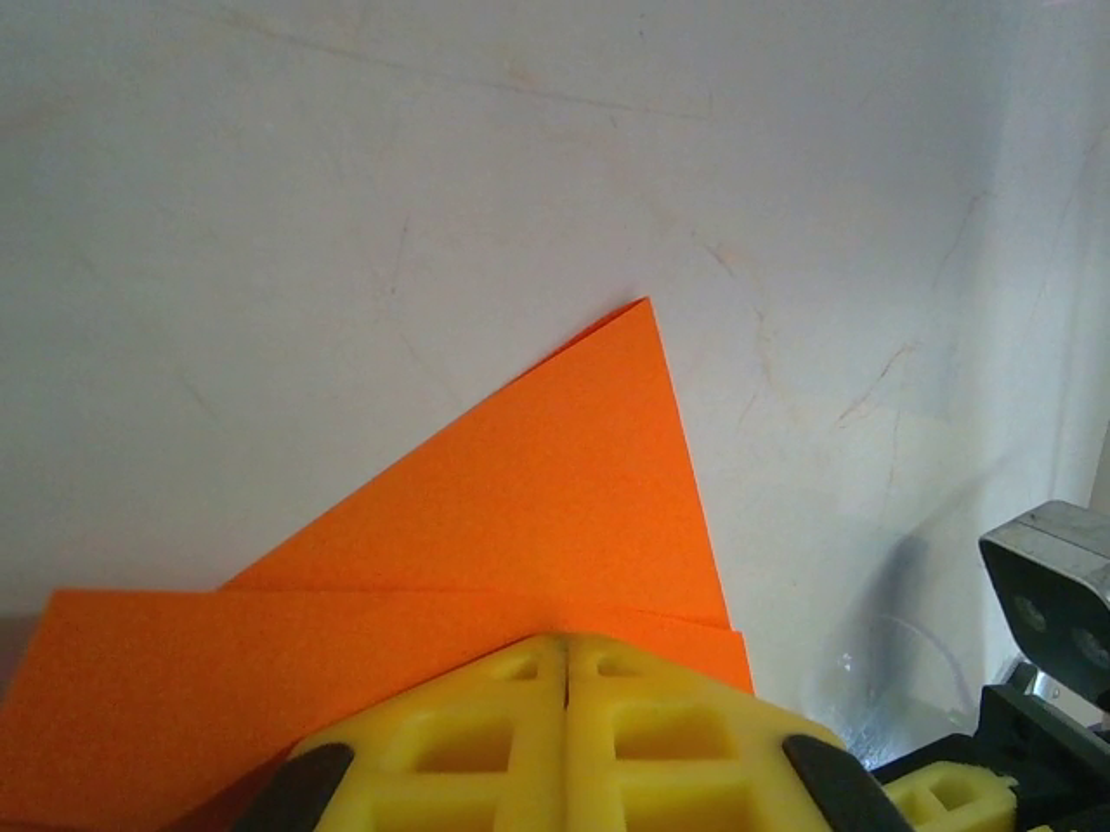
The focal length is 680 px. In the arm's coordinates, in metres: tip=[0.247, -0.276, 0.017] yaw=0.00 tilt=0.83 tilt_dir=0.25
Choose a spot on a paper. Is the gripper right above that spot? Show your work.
Paper: at (521, 503)
Spot straight below the gripper: (551, 659)
Offset right in the picture ≈ -0.006 m
Offset up in the picture ≈ 0.025 m
Picture right, in the arm's axes = (cos(yaw), sin(yaw)) = (cos(0.00), sin(0.00)) = (1.000, 0.000)
Picture up, in the arm's axes = (-sin(yaw), cos(yaw)) = (0.000, 1.000)
Move = offset right × picture right + offset up × picture up = -0.006 × (1.000, 0.000) + 0.025 × (0.000, 1.000) = (-0.006, 0.025) m
Target = tip + move = (0.247, -0.276) + (-0.006, 0.025) = (0.241, -0.251) m
Distance to move = √((-0.006)² + 0.025²) = 0.026 m
Lined up (within 0.02 m)? 0.026 ≥ 0.02, so no
